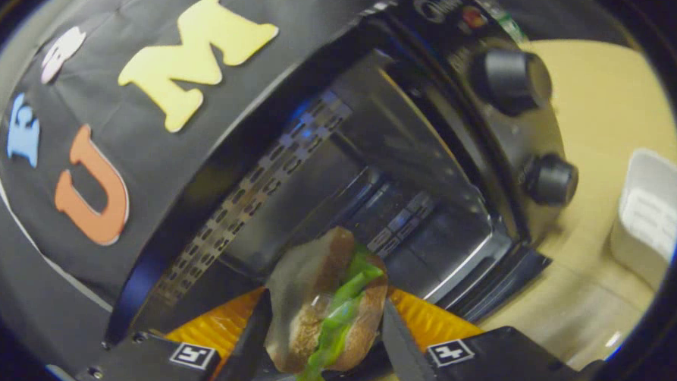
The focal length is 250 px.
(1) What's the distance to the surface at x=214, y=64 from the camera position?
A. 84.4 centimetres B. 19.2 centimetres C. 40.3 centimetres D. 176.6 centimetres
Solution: C.
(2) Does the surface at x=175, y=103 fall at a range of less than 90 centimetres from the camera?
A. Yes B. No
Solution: A.
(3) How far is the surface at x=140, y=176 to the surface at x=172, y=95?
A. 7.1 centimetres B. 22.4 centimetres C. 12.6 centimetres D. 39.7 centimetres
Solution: B.
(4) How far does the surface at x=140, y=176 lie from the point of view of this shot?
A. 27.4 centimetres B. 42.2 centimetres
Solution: B.
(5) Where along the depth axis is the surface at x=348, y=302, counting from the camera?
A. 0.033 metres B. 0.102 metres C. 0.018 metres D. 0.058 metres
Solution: B.
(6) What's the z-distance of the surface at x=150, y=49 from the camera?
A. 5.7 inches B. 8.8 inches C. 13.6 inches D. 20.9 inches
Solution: C.
